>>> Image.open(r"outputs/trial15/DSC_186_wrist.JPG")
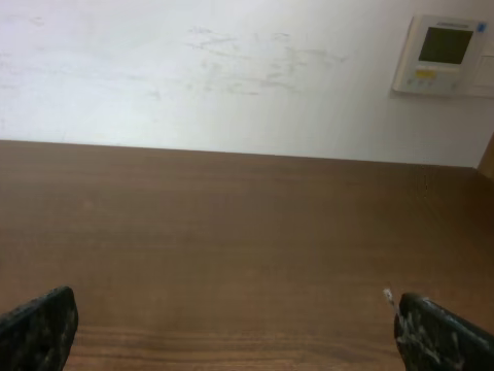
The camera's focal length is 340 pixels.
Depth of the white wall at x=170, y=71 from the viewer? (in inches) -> 22.1 inches.
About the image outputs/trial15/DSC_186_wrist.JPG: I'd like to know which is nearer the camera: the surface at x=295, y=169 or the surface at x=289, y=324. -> The surface at x=289, y=324.
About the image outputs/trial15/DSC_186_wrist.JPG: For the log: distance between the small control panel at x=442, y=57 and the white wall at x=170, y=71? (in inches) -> 19.2 inches.
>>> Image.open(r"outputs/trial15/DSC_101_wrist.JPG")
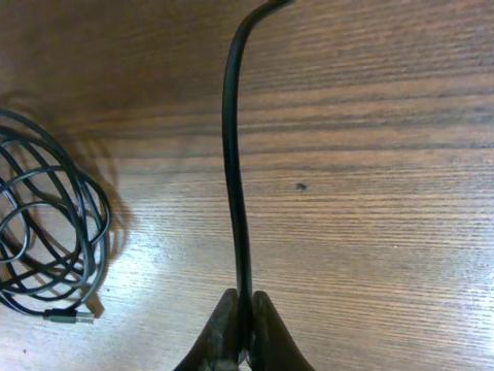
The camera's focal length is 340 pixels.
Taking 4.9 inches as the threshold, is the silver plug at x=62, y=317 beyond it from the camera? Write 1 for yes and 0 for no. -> 1
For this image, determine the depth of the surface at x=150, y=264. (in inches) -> 8.5 inches.
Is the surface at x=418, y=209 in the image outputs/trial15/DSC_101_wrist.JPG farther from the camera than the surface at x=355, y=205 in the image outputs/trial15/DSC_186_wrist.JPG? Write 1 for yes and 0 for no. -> 0
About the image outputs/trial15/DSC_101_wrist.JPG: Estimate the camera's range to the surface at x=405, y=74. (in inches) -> 5.2 inches.
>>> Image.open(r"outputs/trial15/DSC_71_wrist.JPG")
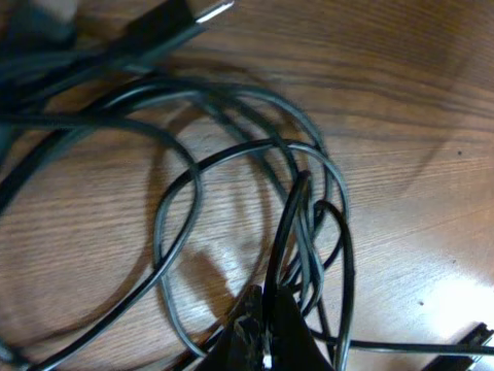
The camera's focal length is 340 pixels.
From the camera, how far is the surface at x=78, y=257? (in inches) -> 4.2 inches.
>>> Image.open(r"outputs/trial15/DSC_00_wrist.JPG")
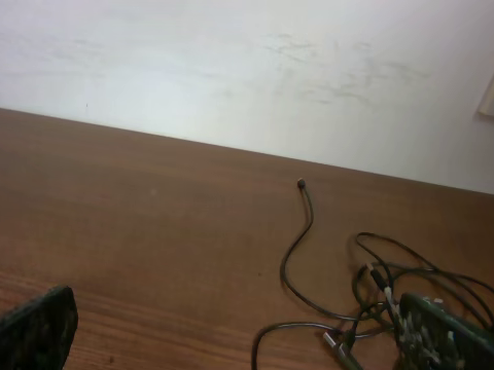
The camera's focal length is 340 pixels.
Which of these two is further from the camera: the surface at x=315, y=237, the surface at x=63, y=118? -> The surface at x=63, y=118.
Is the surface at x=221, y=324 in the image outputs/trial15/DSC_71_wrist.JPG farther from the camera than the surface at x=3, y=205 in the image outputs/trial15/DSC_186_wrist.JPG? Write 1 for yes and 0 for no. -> 0
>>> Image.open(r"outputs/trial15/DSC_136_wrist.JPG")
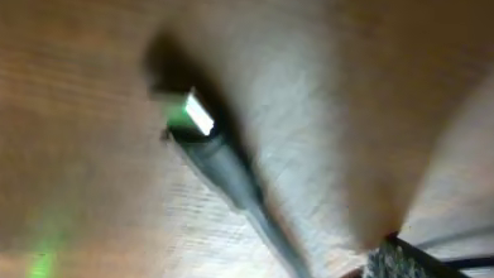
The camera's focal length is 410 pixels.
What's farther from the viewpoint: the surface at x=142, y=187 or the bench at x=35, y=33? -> The surface at x=142, y=187.
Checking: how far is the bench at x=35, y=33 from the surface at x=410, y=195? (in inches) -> 2.9 inches.
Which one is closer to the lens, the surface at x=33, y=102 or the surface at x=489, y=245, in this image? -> The surface at x=33, y=102.
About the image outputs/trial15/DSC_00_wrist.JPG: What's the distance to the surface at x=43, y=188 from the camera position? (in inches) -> 16.6 inches.
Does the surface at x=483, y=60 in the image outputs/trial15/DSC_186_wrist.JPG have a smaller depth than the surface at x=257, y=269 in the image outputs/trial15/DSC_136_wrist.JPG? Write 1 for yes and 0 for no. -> 0
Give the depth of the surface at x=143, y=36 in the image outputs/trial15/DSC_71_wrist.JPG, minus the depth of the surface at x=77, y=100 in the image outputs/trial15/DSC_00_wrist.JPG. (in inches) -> -20.7 inches.
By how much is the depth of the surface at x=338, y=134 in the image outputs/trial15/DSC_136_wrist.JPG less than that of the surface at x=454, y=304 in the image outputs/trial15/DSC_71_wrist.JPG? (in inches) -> 11.9 inches.
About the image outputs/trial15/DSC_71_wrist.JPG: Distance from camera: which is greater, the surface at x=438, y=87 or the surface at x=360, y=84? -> The surface at x=438, y=87.
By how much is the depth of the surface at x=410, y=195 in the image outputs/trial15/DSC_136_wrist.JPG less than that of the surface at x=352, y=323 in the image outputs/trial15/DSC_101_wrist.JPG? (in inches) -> 3.6 inches.
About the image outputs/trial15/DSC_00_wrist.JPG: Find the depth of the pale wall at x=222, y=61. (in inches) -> 22.2 inches.
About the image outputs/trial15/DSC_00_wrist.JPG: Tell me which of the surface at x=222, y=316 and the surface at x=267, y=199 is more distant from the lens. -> The surface at x=267, y=199.
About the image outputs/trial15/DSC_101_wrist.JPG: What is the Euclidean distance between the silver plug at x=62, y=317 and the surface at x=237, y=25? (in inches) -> 9.9 inches.
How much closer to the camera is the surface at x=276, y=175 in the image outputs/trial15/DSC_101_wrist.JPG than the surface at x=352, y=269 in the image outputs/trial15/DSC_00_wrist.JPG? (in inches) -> 8.4 inches.
